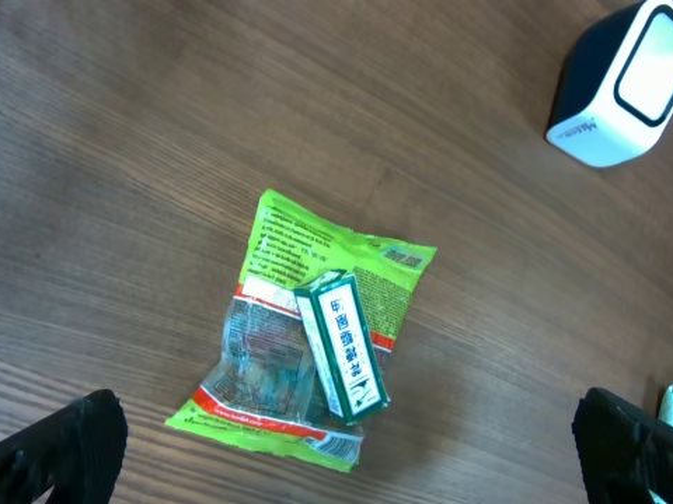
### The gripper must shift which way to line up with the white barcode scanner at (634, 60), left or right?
right

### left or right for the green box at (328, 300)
left

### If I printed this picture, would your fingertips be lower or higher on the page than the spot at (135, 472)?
higher

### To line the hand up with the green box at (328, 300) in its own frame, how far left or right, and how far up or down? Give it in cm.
left by 1 cm, then down by 8 cm

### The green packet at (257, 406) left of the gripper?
yes

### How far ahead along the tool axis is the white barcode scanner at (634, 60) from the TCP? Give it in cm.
approx. 33 cm

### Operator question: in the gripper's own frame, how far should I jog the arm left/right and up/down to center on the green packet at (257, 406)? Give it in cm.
left by 6 cm, then down by 14 cm

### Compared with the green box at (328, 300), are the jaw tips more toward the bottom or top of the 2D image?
bottom

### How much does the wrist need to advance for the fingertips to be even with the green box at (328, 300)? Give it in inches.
approx. 7 in

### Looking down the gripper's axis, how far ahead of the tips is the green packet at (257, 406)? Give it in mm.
approx. 140 mm

